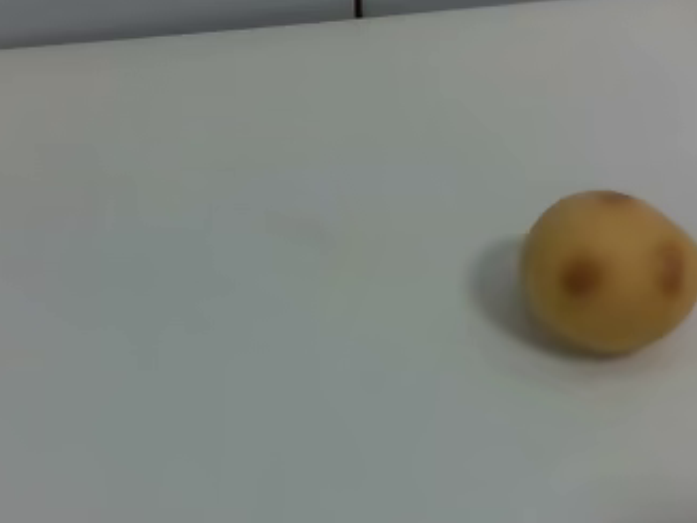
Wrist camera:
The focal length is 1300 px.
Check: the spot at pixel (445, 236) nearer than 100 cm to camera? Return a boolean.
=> true
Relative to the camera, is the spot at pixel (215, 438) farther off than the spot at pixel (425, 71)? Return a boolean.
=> false
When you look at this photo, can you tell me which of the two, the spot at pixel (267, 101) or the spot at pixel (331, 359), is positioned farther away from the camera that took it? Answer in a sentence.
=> Checking the spot at pixel (267, 101) against the spot at pixel (331, 359), the farther from the camera turns out to be the spot at pixel (267, 101).
